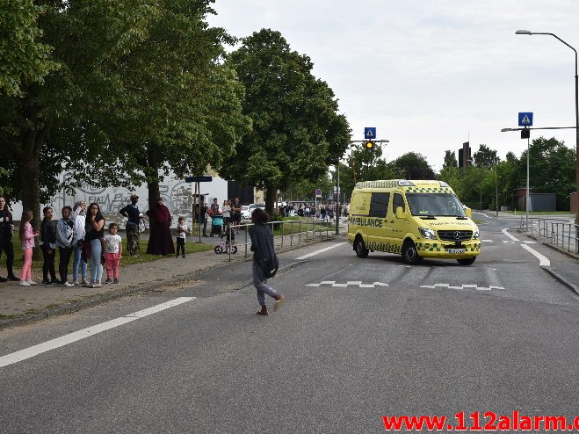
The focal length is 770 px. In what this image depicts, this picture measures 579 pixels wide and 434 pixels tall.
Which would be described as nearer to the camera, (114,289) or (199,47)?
(114,289)

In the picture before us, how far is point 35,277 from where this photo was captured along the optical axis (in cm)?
1659

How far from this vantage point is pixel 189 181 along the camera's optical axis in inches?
1053

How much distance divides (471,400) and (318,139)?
42.4 meters

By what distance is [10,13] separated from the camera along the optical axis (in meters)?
12.6

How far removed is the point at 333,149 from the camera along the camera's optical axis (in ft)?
163

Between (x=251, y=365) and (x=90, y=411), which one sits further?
(x=251, y=365)

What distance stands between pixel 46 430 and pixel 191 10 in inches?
754

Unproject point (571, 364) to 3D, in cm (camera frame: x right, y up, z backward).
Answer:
(273, -142, -752)

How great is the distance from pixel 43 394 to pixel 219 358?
197cm

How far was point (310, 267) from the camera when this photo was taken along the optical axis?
20.5m

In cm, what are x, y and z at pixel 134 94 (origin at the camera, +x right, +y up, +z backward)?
(-371, 294, -1853)

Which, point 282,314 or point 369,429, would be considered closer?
point 369,429

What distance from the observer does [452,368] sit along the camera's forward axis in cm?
723

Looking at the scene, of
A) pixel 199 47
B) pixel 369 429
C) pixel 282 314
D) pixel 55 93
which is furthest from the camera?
pixel 199 47

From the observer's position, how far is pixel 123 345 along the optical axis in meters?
8.52

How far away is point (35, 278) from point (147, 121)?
503 cm

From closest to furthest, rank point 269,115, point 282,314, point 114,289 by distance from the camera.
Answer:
point 282,314 < point 114,289 < point 269,115

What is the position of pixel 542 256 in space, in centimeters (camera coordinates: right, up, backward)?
(857, -132, -2633)

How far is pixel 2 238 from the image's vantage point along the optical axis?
1544 centimetres

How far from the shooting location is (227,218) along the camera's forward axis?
32.9m

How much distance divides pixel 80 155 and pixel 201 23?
17.3ft

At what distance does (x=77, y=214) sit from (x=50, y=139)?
746 cm
